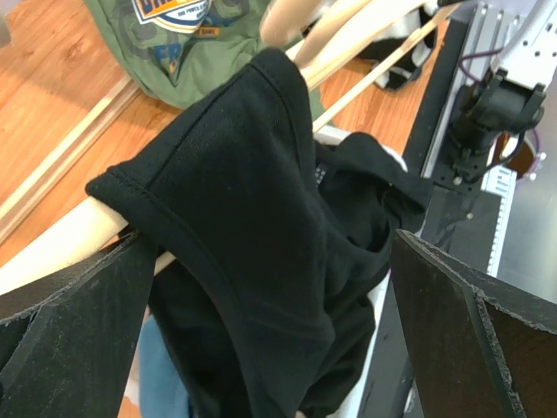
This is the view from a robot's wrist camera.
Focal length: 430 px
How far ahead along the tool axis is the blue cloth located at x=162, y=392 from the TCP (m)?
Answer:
0.016 m.
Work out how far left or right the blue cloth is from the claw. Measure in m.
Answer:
Left: 0.097 m.
